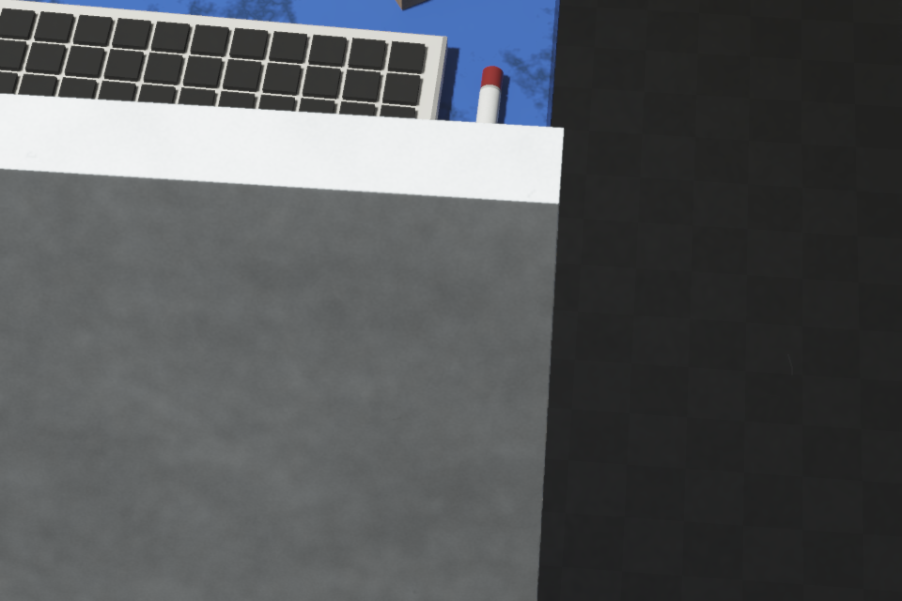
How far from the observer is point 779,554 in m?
1.549

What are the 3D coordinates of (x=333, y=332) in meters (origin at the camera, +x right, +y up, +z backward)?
(-0.028, -0.008, -0.511)

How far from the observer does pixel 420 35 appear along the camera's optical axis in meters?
1.016

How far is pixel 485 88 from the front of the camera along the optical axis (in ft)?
3.295

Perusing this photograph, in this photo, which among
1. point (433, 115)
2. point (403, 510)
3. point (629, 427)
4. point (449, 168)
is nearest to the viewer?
point (449, 168)

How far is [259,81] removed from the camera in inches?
39.48

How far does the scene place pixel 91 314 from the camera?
20.20 inches

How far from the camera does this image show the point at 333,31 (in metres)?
1.018

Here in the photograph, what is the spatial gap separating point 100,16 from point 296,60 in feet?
0.326

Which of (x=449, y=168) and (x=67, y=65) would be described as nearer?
(x=449, y=168)

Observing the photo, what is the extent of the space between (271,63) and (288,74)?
0.011 m

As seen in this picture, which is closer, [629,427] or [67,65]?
[67,65]

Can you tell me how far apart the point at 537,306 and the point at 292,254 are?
0.058 metres

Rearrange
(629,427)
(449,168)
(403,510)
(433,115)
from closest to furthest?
(449,168) → (403,510) → (433,115) → (629,427)

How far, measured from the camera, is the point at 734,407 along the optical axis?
5.295ft

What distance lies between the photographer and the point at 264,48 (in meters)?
1.010

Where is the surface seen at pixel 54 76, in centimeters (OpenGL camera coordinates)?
(-18.8, 10.6, -100.2)

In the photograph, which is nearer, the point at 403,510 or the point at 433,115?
the point at 403,510

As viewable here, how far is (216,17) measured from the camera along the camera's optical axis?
1.024 metres

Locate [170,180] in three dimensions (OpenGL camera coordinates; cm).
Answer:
(-6.1, 2.6, -46.1)

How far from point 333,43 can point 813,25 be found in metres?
0.882

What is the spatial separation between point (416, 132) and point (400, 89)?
533mm
